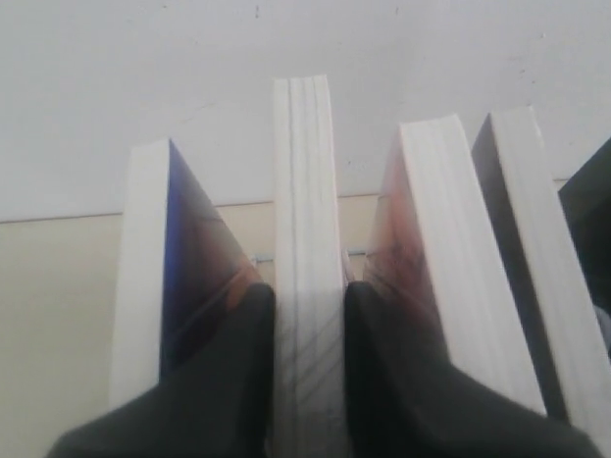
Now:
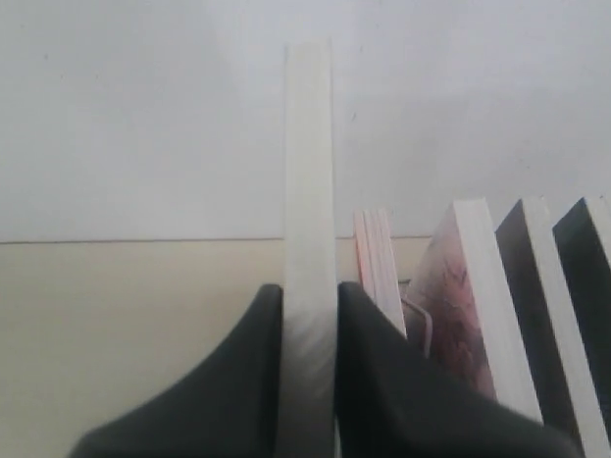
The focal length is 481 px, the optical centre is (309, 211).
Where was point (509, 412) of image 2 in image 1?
on the gripper
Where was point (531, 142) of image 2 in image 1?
[536, 38]
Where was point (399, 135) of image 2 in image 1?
[334, 39]
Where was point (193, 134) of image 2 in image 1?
[19, 59]
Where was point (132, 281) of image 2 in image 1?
[20, 276]
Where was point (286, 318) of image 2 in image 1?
moved
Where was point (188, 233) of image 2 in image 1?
[89, 209]
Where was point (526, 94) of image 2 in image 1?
out of view
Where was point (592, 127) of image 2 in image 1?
out of view
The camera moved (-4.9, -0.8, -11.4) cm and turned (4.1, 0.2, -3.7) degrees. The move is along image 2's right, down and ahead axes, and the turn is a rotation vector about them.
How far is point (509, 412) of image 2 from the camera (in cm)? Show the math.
Match in image 1: it moves with the camera, so can't triangulate
Depth ≈ 6.4 cm
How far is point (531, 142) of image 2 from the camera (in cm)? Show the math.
Match in image 1: (536, 38)
Lens distortion: small
With the camera's turn undone = (536, 38) rotated by (-4.1, -0.2, 3.7) degrees = (538, 91)
Shift in y = 91 − 142 = -51 px
Pixels from centre = 91 − 211 = -120 px
Depth = (focal length × move down − pixels from centre × move ahead) / shift = (481 × (-0.8) − (-120) × (-11.4)) / (-51) = (-384.8 − 1368) / (-51) = -1752.8 / (-51) = 34.4 cm
